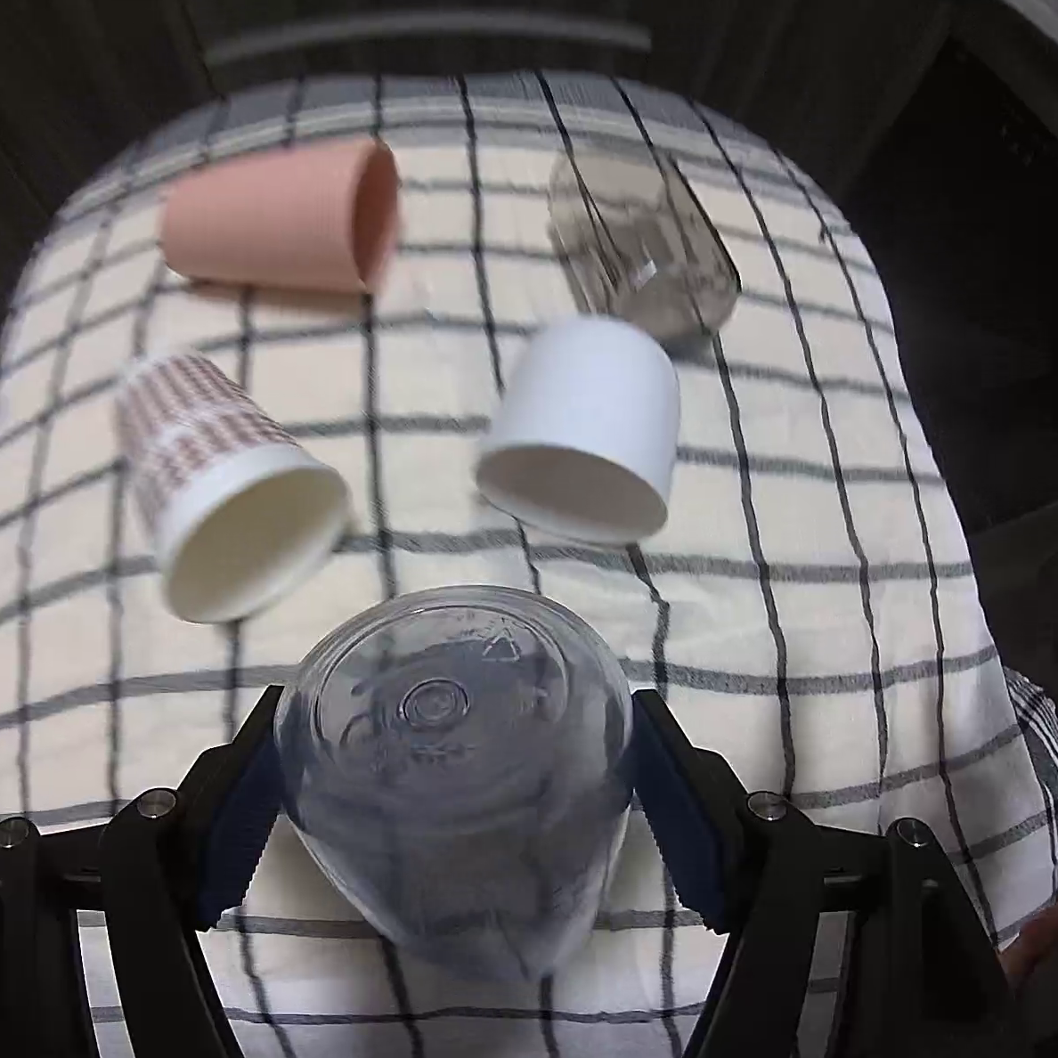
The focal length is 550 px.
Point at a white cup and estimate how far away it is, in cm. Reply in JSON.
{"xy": [579, 448], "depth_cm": 15.3}
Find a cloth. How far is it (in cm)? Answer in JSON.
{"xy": [801, 609], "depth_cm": 21.0}
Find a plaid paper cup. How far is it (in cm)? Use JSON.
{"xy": [242, 512], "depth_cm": 15.7}
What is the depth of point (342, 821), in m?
0.088
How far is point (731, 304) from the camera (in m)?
0.199
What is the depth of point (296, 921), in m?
0.175
